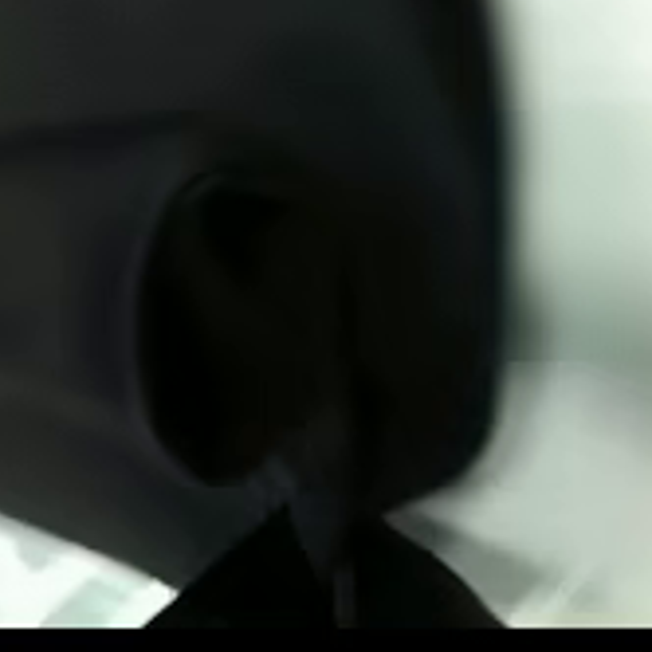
Prompt: Could you estimate how far point (598, 492) is from the camera in inches? Round it.
Response: 6

Prompt: camera distance: point (634, 382) less than point (543, 9)?
Response: No

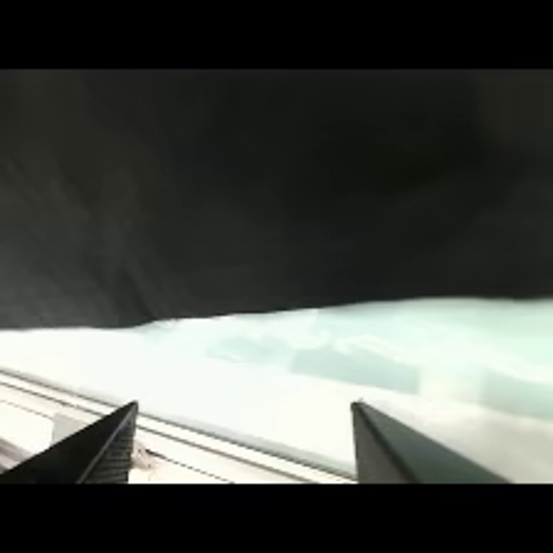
Prompt: Could you estimate how far point (80, 462) is from the camera in inches? Round it.
Response: 6

Prompt: camera distance: point (109, 455) less than point (364, 396)?
Response: Yes

